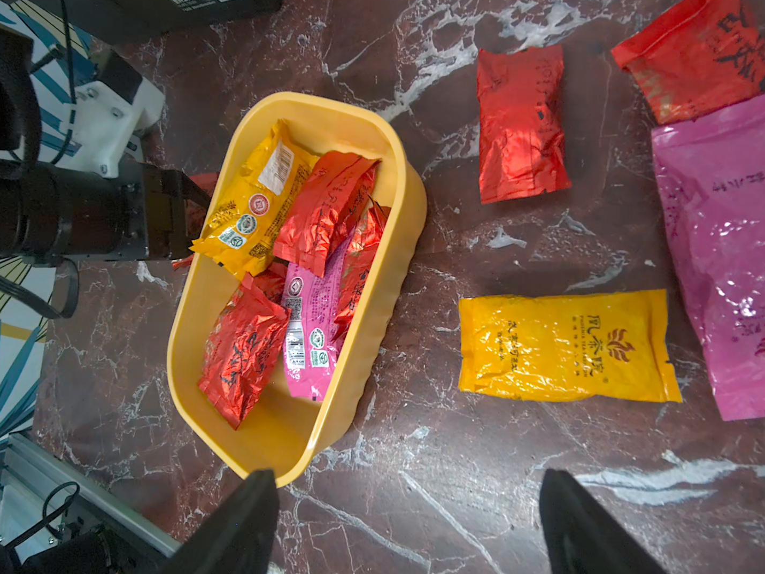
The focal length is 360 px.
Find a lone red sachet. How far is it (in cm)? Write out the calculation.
Position in the image: (522, 126)
Opposite edges: (517, 52), (526, 197)
Apparent size = √((526 − 517)² + (197 − 52)²) = 145 px
Actual size ≈ 9.3 cm
Depth = focal length × actual size ÷ apparent size = 360 × 9.3 ÷ 145 = 23.1 cm
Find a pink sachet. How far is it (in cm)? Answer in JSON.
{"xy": [758, 254], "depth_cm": 16.1}
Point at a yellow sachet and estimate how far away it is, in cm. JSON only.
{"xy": [566, 347], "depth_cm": 19.6}
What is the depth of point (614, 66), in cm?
22.8
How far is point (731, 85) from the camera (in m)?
0.173
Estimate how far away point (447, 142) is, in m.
0.274
